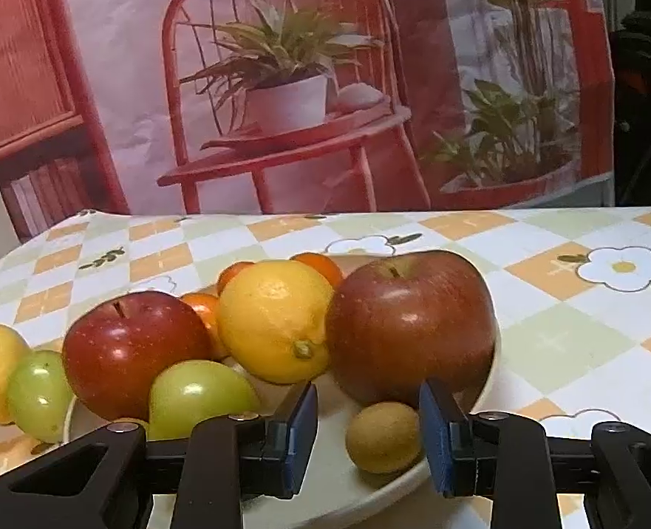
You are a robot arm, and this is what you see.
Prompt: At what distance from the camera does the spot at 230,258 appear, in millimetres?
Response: Approx. 425 mm.

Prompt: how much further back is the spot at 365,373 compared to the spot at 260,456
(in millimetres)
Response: Approx. 103 mm.

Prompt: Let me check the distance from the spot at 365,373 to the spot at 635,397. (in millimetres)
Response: Approx. 110 mm.

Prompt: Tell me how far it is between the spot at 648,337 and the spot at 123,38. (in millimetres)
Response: Approx. 841 mm.

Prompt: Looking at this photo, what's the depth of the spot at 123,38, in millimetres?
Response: Approx. 791 mm.

